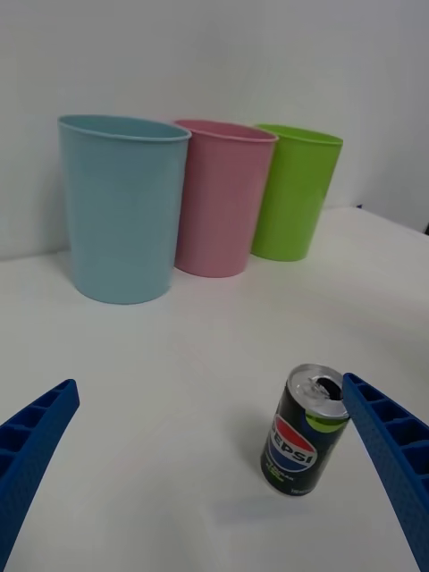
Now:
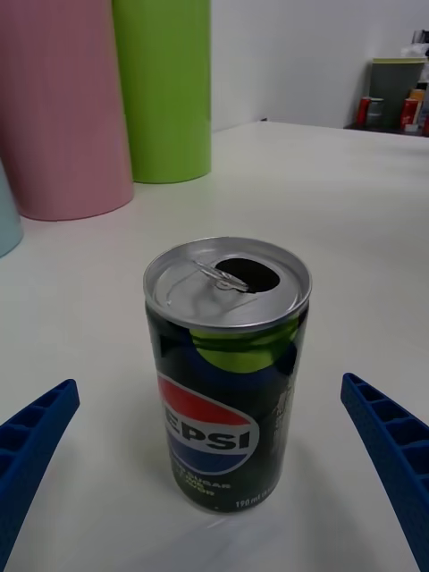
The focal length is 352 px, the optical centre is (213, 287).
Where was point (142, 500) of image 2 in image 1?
[244, 473]
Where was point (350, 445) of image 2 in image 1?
[357, 486]
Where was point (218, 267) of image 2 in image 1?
[318, 381]
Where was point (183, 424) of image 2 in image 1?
[284, 442]
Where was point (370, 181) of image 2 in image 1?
out of view
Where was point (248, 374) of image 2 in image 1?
[321, 432]
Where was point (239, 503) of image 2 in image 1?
[293, 490]
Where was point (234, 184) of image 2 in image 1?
[324, 274]
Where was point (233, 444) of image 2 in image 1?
[303, 459]
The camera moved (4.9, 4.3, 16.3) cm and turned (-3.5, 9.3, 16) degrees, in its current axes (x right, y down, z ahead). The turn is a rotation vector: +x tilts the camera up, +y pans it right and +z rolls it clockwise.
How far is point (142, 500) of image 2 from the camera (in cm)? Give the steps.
Same point in image 1: (244, 473)
Lens distortion: small
Corrected for the turn = (244, 473) rotated by (3.5, -9.3, -16) degrees = (233, 437)
Parallax in x = 233 - 142 = 91 px
Pixels from centre = 233 - 213 = 20 px
Depth = (focal length * move right - pixels from centre * move ahead) / parallax = (352 * 4.9 - 20 * 16.3) / 91 = (1724.8 - 326) / 91 = 1398.8 / 91 = 15.4 cm
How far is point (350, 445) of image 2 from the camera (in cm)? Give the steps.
Same point in image 1: (357, 486)
Lens distortion: small
Corrected for the turn = (357, 486) rotated by (3.5, -9.3, -16) degrees = (333, 413)
Parallax in y = 413 - 445 = -32 px
Pixels from centre = 413 - 287 = 126 px
Depth = (focal length * move down - pixels from centre * move ahead) / parallax = (352 * 4.3 - 126 * 16.3) / (-32) = (1513.6 - 2053.8) / (-32) = -540.2 / (-32) = 16.9 cm
